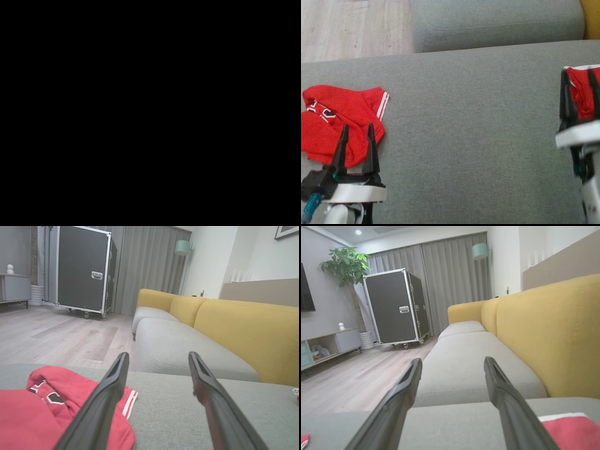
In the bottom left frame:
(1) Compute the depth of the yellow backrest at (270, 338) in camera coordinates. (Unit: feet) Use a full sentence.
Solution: The camera depth at the yellow backrest at (270, 338) is 2.4 feet.
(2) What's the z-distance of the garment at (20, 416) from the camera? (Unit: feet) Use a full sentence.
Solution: The camera sees the garment at (20, 416) at a depth of 0.6 feet.
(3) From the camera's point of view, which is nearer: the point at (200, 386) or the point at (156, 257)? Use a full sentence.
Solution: The nearer to the camera, of the point at (200, 386) and the point at (156, 257), is the point at (200, 386).
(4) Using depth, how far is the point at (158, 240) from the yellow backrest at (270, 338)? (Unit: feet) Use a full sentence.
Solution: distance from the point at (158, 240) to the yellow backrest at (270, 338) is roughly 11.1 feet
